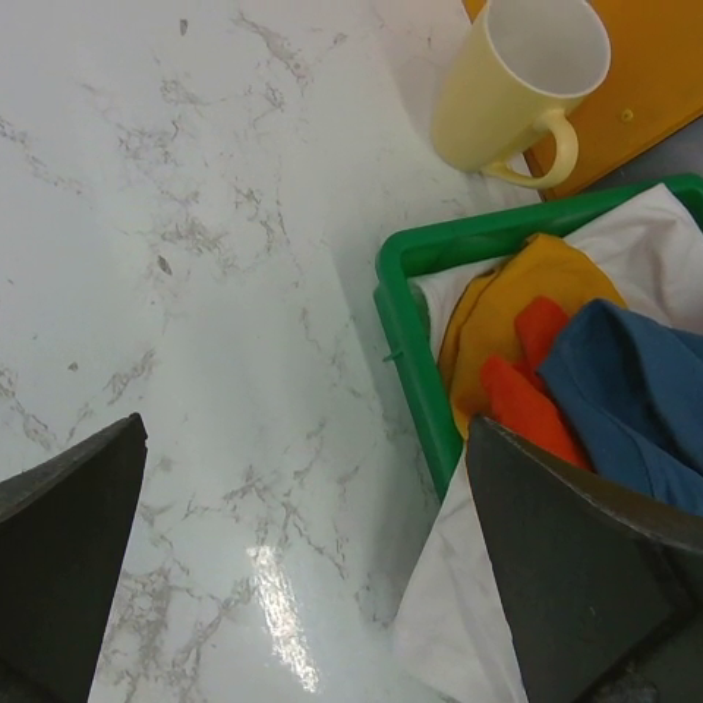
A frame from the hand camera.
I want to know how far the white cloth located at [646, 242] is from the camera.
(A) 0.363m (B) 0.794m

A

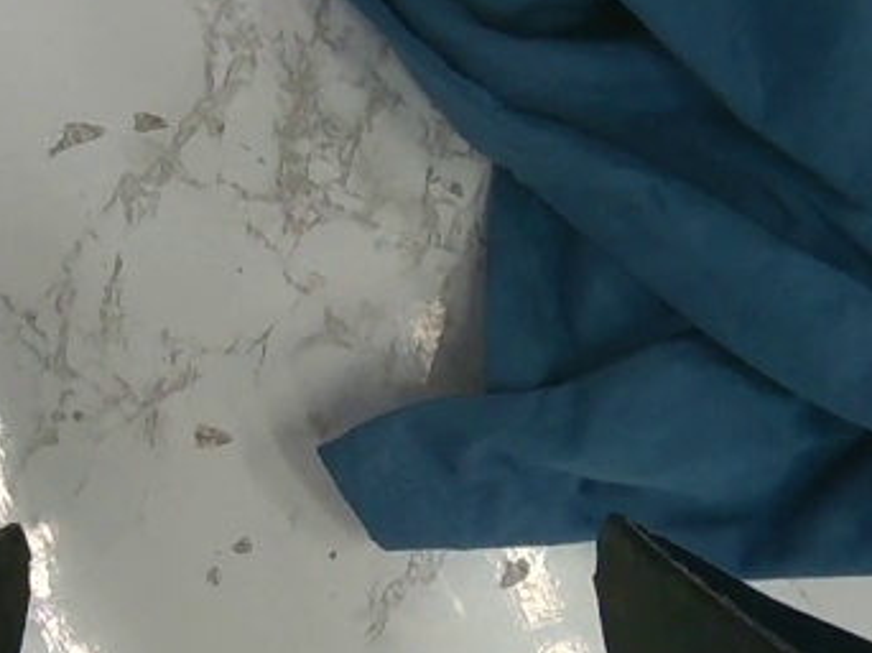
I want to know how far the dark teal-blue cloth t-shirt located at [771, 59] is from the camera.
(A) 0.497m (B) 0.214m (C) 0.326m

B

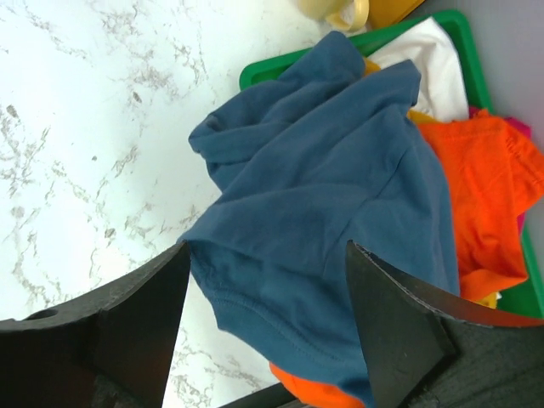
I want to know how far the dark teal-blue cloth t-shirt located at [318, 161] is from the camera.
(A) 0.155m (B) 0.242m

B

